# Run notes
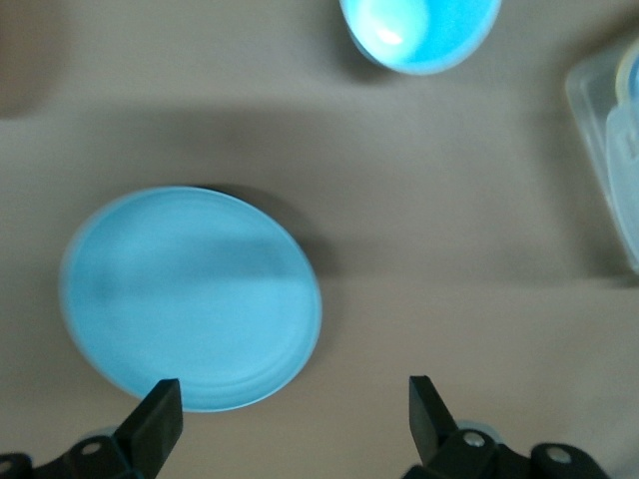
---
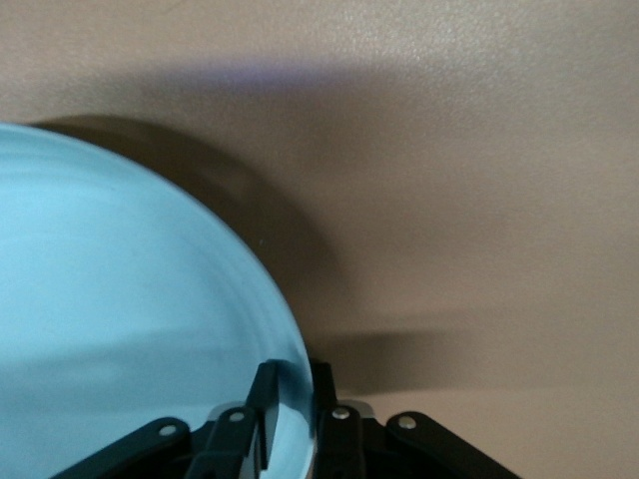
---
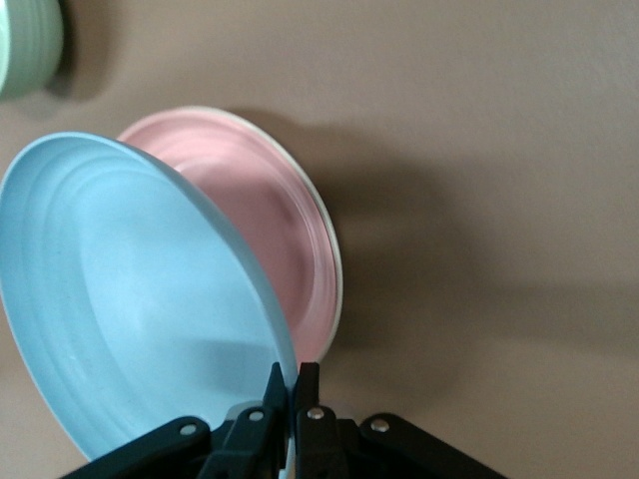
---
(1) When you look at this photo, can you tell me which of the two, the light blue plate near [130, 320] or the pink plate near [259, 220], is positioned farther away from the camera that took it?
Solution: pink plate
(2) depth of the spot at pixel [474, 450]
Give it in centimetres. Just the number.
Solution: 24.3
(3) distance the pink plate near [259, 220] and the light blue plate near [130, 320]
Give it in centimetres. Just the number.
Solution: 9.2
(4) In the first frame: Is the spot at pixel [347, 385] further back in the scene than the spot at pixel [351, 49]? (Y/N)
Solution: Y.
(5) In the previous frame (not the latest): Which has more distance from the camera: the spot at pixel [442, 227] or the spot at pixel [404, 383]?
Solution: spot at pixel [404, 383]
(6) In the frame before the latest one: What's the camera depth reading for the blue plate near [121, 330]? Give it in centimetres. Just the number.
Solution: 15.1
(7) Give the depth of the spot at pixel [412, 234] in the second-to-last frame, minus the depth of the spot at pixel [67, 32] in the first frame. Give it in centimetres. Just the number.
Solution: -12.3
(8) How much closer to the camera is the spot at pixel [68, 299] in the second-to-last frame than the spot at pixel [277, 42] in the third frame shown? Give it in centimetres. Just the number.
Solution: 8.0
